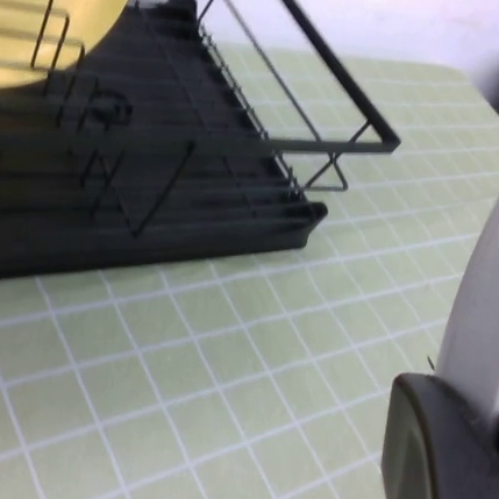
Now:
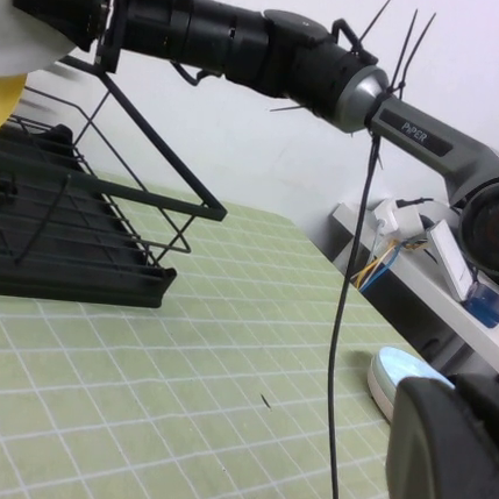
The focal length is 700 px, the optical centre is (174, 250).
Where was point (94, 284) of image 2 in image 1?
[227, 239]
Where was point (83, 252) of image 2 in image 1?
[212, 189]
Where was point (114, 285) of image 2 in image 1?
[251, 235]
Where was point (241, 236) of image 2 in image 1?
[401, 112]
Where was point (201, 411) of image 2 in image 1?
[357, 397]
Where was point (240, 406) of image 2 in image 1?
hidden
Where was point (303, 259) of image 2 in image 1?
[477, 133]
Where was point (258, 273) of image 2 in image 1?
[423, 168]
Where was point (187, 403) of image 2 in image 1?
[340, 388]
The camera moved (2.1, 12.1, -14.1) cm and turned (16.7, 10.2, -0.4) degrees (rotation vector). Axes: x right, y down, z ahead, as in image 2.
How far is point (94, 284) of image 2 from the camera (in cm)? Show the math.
Match in image 1: (227, 239)
Lens distortion: small
Without the rotation = (227, 239) rotated by (-16.7, -10.2, 0.4) degrees = (100, 449)
Shift in y = 449 − 284 = 165 px
Pixels from centre = 449 − 250 = 199 px
Depth = (focal length × move down − pixels from centre × move ahead) ÷ shift = (700 × 12.1 − 199 × (-14.1)) ÷ 165 = (8470 − (-2805.9)) ÷ 165 = 11275.9 ÷ 165 = 68.3 cm
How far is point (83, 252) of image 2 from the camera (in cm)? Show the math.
Match in image 1: (212, 189)
Lens distortion: small
Without the rotation = (212, 189) rotated by (-16.7, -10.2, 0.4) degrees = (85, 396)
Shift in y = 396 − 252 = 144 px
Pixels from centre = 396 − 250 = 146 px
Depth = (focal length × move down − pixels from centre × move ahead) ÷ shift = (700 × 12.1 − 146 × (-14.1)) ÷ 144 = (8470 − (-2058.6)) ÷ 144 = 10528.6 ÷ 144 = 73.1 cm
